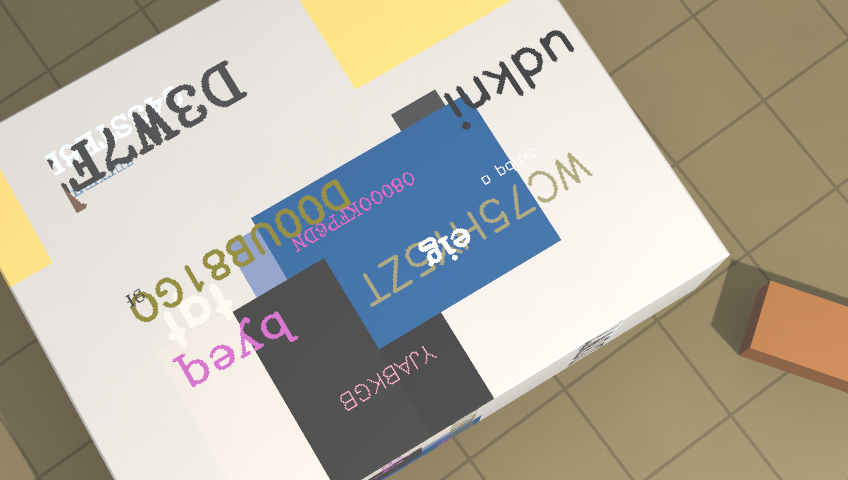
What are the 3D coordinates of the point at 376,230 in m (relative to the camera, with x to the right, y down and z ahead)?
(-0.015, -0.003, 0.435)

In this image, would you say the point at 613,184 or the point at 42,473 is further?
the point at 42,473

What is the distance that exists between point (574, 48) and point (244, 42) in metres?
0.110

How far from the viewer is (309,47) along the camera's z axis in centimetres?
44.9

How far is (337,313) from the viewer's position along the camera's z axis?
428 mm

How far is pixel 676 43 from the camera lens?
0.513 m

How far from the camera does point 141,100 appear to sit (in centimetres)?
44.5

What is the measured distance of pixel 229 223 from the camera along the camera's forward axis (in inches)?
17.14

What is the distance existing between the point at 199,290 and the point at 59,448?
0.095 metres

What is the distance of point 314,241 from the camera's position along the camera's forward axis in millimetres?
434

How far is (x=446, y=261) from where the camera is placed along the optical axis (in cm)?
43.2

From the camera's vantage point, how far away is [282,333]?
1.401 ft

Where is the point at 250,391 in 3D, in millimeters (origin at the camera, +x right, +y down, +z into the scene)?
(-55, 48, 423)

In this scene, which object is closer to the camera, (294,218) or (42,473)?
(294,218)

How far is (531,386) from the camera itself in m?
0.468

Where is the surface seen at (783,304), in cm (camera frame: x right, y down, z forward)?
(12.6, 2.3, 47.1)

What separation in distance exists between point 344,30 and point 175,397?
13.3 cm

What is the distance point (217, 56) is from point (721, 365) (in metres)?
0.209

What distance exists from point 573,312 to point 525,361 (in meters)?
0.022

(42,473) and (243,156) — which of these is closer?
(243,156)

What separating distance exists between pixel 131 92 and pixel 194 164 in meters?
0.033
